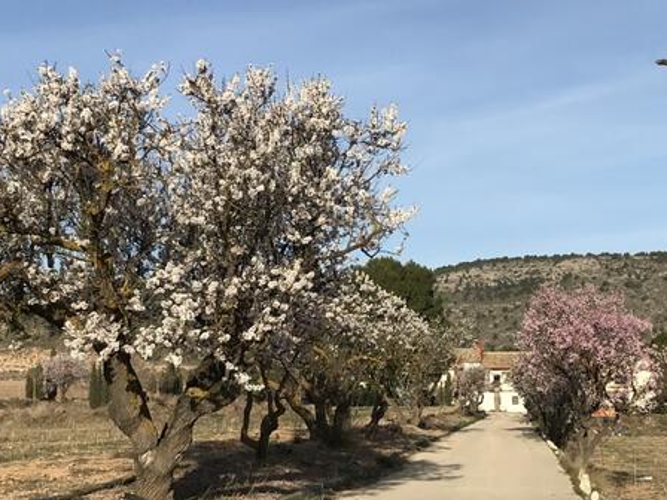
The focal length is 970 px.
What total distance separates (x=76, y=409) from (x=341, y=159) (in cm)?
3975

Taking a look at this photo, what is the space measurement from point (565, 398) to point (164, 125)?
64.2ft

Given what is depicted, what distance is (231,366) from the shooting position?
48.5 feet

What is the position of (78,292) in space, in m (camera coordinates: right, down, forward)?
(-3.98, 0.66, 15.51)

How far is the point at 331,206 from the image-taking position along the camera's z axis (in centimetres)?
1639

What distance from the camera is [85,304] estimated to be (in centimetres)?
1512

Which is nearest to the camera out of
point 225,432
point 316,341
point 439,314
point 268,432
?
point 316,341

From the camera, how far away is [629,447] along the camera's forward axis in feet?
133

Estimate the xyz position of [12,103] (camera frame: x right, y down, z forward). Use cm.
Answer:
(-502, -231, 1560)

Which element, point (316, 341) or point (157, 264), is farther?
point (316, 341)

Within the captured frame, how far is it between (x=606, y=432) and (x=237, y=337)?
13.7 m

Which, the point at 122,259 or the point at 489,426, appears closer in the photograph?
the point at 122,259

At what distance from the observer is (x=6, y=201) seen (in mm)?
14706

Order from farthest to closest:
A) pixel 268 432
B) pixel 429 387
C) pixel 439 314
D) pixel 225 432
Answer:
pixel 439 314 > pixel 429 387 > pixel 225 432 > pixel 268 432

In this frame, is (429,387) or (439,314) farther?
(439,314)

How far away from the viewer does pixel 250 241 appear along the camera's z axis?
1606cm

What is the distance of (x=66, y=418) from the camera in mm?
49961

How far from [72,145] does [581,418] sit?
53.3 ft

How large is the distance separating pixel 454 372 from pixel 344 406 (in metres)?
49.7

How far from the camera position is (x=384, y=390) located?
113ft

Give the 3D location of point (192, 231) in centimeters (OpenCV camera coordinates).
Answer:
(-231, -31, 1622)

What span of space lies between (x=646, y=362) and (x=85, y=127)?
17673 millimetres

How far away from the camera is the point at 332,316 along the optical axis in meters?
17.2
